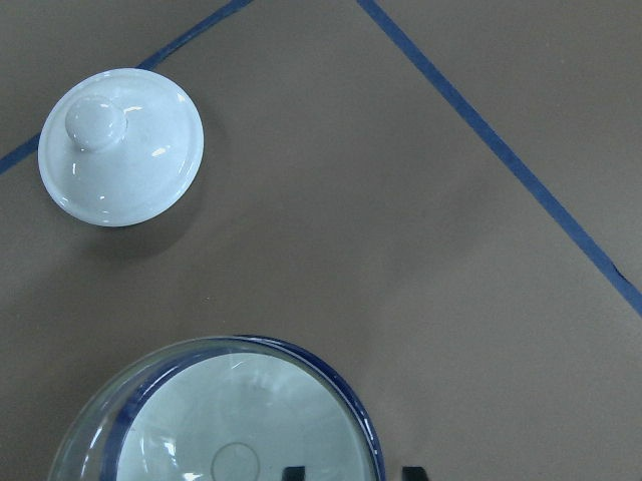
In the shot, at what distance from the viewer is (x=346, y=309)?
288mm

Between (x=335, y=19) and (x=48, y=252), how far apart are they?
252mm

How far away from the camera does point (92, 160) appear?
0.936 ft

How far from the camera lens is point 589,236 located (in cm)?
28.9

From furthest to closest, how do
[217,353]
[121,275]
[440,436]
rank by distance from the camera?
1. [121,275]
2. [440,436]
3. [217,353]

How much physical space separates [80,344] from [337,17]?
27.9cm

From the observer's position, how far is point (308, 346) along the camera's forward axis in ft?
0.936

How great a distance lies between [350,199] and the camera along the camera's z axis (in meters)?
0.302

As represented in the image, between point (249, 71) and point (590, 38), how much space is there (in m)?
0.235

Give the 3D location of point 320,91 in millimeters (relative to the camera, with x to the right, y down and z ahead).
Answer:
(0, -103, 319)

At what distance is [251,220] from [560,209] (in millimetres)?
196

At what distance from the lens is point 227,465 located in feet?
0.790

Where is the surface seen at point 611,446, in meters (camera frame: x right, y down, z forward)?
(0.166, 0.117, 0.265)

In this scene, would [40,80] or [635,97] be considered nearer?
[635,97]

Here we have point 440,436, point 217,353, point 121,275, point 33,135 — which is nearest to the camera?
point 217,353

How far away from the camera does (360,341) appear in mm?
284

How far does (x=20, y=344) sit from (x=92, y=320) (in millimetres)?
48

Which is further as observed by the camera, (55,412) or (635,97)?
(635,97)

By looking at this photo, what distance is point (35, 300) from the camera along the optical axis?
300mm

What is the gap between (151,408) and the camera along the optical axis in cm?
22.7

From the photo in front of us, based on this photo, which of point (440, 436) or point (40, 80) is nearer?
point (440, 436)

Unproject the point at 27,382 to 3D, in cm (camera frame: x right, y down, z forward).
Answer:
(-18.3, 8.8, 29.0)

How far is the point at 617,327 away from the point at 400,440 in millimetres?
146
